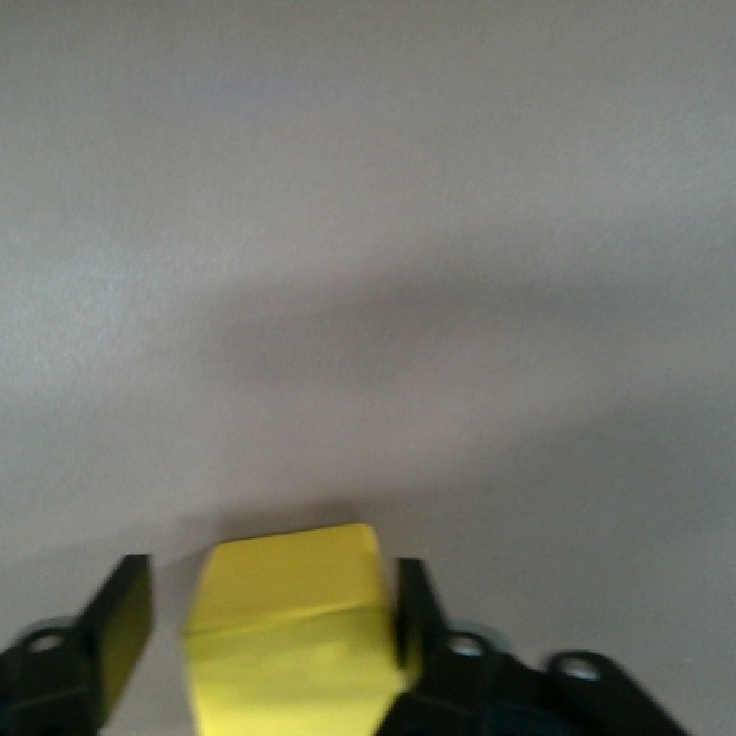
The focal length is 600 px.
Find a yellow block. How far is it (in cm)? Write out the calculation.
Location: (289, 629)
Edge pixels: (187, 654), (390, 625)
Span in the image = √((390 − 187)² + (654 − 625)²) = 205 px
Actual span ≈ 4.6 cm
Distance = focal length × actual span / span in the image = 600 × 4.6 / 205 = 13.5 cm
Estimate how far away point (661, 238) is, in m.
0.168
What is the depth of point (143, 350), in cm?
17.4
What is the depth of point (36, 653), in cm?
10.9
